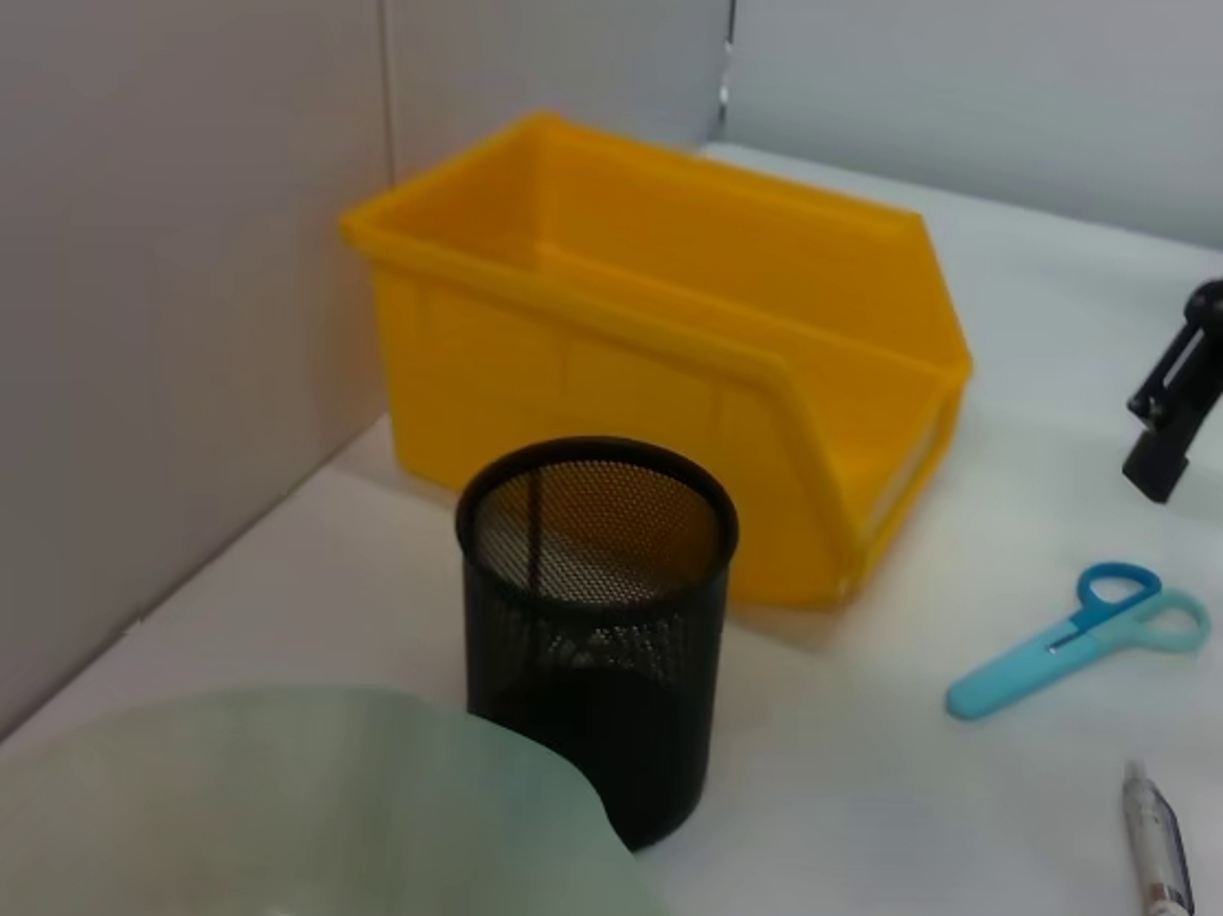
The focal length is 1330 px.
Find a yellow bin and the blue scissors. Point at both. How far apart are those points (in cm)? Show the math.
Yellow bin: pixel (658, 371), depth ≈ 47.0 cm
Blue scissors: pixel (1077, 640), depth ≈ 50.7 cm
Gap in the image plane ≈ 18.6 cm
Depth gap = 50.7 - 47.0 = 3.7 cm
Total distance = sqrt(gap in the image plane^2 + depth gap^2) = sqrt(18.6^2 + 3.7^2) = 19.0 cm
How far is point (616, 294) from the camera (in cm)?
60.3
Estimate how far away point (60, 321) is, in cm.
41.5
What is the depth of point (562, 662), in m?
0.373
